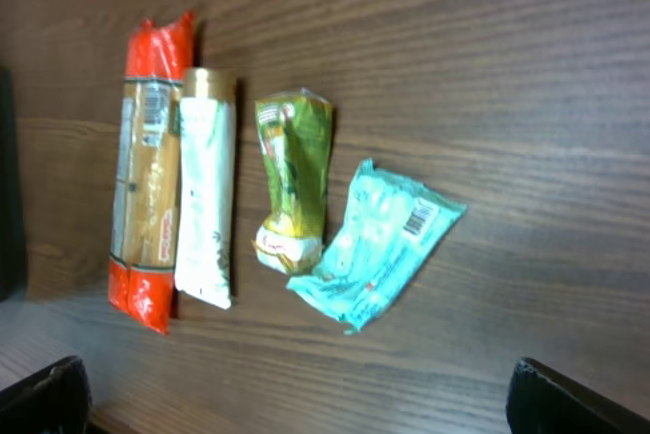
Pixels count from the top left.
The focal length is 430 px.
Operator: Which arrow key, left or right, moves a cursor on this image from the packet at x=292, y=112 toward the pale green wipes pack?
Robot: Right
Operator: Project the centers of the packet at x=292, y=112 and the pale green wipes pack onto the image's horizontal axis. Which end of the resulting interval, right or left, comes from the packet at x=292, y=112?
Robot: Left
